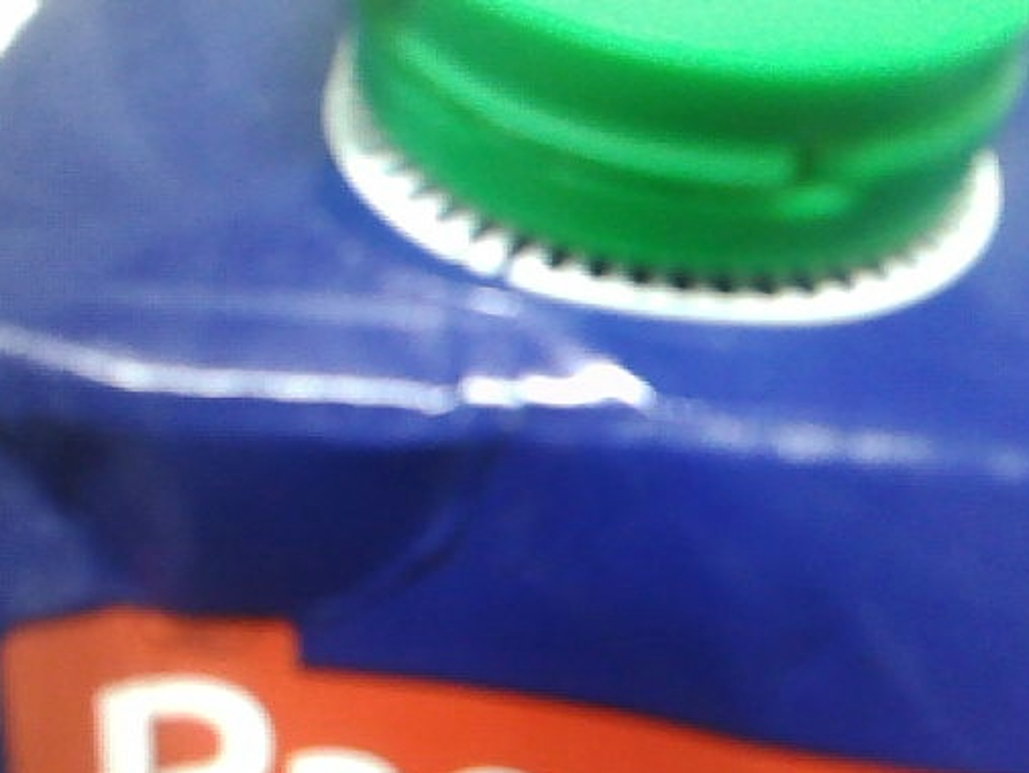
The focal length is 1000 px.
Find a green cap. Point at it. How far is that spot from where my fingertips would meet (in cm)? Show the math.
Where the fingertips would meet: pixel (533, 734), depth ≈ 11.6 cm
Green cap: pixel (679, 84), depth ≈ 3.3 cm
Forward = object depth - fingertip depth = 3.3 - 11.6 = -8.3 cm
Right of the fingertips ≈ 0.5 cm
Down from the fingertips ≈ -4.5 cm
Total distance = √(forward² + right² + down²) = √((-8.3)² + 0.5² + (-4.5)²) = 9.5 cm
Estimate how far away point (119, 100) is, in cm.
4.0
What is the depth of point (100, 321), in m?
0.034
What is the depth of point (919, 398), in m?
0.033
